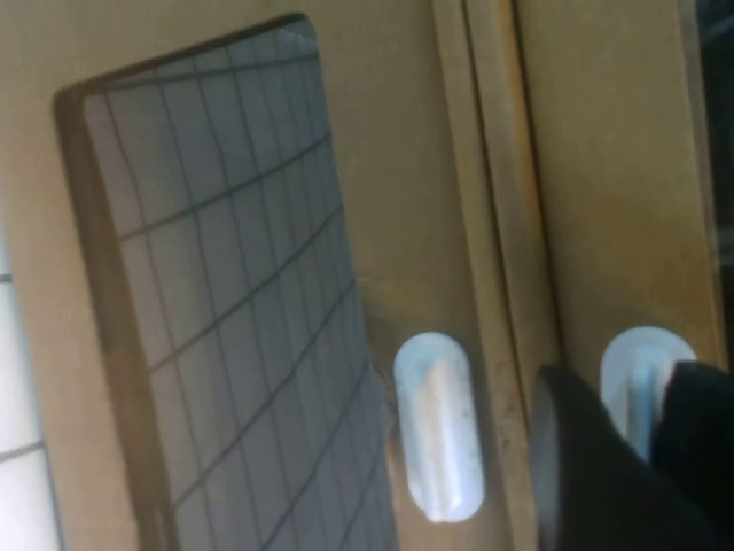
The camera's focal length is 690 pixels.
Query: Give me the range from the camera to the spot at [565, 445].
Result: Its depth is about 88 mm.
Query: Tell me the distance from the camera to the spot at [529, 200].
Result: Roughly 126 mm.
Query: what is distance between the spot at [415, 195] and the spot at [565, 445]
Result: My estimate is 64 mm.
Query: what depth is the spot at [697, 478] at
Result: 107 mm, roughly.
Query: Say the depth of the spot at [674, 431].
Result: 114 mm.
Query: The spot at [415, 195] vs the spot at [658, 148], which is nearer the lens?
Result: The nearer one is the spot at [658, 148].
